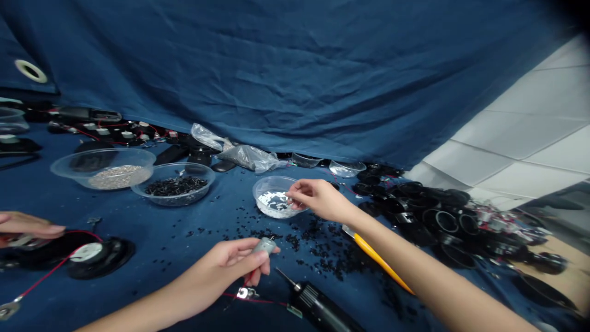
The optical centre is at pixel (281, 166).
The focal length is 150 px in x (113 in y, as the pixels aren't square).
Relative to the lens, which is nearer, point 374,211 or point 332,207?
point 332,207

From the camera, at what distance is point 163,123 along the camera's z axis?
1.653 ft

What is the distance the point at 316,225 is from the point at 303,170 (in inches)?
10.28

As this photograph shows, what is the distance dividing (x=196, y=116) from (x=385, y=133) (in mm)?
655

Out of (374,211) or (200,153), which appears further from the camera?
(200,153)

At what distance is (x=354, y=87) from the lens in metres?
0.41

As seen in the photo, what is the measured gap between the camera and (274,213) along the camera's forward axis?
0.33 meters

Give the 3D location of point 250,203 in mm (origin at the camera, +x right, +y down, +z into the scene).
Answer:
(-73, 118, 352)

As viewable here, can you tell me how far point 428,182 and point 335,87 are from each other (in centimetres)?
60.2

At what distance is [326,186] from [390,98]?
0.44 metres

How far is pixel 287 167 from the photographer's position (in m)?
0.54

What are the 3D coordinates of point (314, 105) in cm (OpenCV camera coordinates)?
(10.2, -25.0, 45.5)

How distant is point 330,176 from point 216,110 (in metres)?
0.50

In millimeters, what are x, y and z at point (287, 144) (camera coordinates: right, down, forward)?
(23, -109, 555)

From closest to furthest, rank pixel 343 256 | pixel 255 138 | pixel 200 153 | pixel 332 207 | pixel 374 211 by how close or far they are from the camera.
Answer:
pixel 332 207 → pixel 343 256 → pixel 374 211 → pixel 200 153 → pixel 255 138

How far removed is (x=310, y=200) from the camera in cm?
24.0

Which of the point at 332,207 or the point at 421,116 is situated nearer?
the point at 332,207

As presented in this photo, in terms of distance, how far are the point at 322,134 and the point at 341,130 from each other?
0.210 feet

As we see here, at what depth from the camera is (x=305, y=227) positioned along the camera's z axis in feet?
1.05

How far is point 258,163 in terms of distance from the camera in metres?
0.43

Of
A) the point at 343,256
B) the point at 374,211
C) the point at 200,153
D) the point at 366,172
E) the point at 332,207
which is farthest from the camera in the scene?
the point at 366,172

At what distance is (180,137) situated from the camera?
540 mm

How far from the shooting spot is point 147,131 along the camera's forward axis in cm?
50.4
